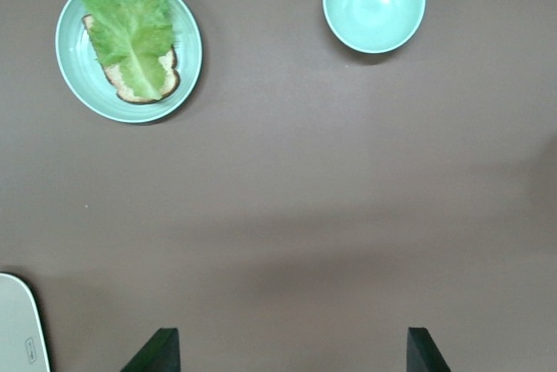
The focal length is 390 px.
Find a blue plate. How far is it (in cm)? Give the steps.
Position in the image: (83, 75)
Opposite edges: (56, 48), (201, 48)
Span in pixels = 201 - 56 = 145 px
True span ≈ 19.9 cm
Depth = focal length × true span / span in pixels = 390 × 19.9 / 145 = 53.5 cm
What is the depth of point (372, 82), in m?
0.571
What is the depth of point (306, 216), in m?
0.596
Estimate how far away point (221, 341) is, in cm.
62.2
